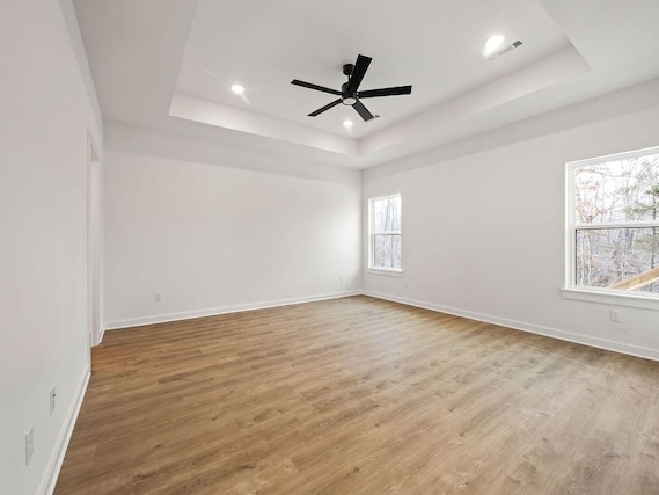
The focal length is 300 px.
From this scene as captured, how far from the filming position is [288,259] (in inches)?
216

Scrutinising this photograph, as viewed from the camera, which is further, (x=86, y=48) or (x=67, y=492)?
(x=86, y=48)

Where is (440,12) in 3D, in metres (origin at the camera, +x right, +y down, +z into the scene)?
(0.91, -1.93, 2.47)

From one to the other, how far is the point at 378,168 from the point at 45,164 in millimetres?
5380

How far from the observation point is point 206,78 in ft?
11.2

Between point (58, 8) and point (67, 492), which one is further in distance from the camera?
point (58, 8)

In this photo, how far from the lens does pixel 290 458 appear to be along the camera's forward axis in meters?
1.62

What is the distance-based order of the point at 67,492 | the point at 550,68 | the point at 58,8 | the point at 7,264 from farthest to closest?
the point at 550,68 > the point at 58,8 > the point at 67,492 > the point at 7,264

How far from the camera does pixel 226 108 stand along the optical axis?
13.5 ft

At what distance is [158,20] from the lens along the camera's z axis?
2.16 meters

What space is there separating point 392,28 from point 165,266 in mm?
4015

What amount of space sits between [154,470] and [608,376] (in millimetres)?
3486

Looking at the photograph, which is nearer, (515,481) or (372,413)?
(515,481)

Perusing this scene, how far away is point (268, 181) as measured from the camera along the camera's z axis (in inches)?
206

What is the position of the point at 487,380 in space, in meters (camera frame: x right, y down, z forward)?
(1.32, 1.12, 2.52)

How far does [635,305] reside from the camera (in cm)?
307

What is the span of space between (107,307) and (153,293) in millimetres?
541

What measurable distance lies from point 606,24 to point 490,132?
202 cm

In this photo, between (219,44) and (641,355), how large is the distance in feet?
16.9

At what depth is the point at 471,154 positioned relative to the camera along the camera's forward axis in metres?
4.50

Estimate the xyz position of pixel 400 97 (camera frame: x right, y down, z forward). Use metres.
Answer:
(0.92, -1.94, 3.91)

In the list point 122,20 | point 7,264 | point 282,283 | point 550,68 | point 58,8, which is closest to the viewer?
point 7,264

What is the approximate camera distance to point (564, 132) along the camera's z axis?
355 cm
